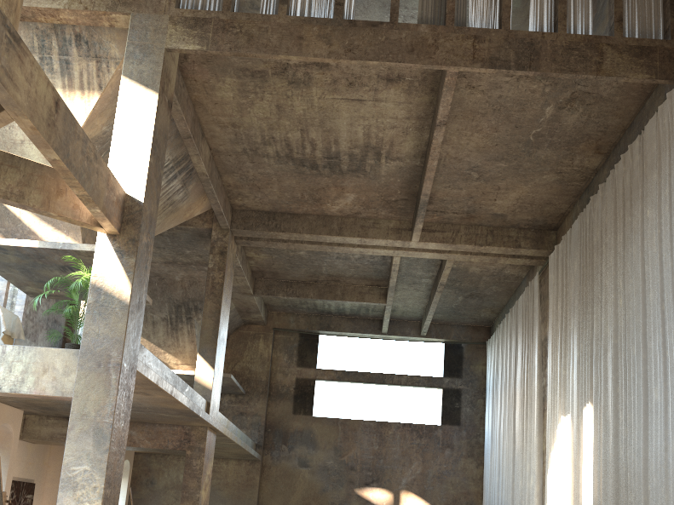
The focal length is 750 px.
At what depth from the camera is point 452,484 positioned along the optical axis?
25.7 m

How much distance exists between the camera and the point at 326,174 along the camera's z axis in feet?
55.8

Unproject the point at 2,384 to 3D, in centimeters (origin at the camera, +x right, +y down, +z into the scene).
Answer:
(-483, 190, 1076)

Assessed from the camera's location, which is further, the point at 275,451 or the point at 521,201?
the point at 275,451

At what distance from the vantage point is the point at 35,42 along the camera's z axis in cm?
1295

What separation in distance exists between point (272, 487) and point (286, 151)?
46.7 feet

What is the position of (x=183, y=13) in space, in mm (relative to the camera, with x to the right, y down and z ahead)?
(-2381, -3677, 12414)

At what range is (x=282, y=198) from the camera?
1841cm

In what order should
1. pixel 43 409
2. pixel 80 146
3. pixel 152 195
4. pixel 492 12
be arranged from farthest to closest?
pixel 43 409 → pixel 492 12 → pixel 152 195 → pixel 80 146

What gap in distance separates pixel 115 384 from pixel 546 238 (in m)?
12.1

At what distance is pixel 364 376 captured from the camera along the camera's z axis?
89.1 feet

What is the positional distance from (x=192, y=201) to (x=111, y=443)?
28.9 feet

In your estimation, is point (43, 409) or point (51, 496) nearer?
point (43, 409)

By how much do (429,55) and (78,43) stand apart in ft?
18.7

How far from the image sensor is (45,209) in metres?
10.5

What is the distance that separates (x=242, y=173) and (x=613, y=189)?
7943 mm

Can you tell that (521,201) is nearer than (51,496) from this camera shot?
Yes

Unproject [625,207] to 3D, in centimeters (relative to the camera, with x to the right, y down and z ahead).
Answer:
(508, -78, 1329)

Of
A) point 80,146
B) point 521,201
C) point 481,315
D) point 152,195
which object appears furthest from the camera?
point 481,315

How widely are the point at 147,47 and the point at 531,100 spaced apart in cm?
653

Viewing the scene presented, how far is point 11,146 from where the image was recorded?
13.5 meters

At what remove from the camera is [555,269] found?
696 inches

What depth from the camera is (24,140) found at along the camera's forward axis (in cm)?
1341
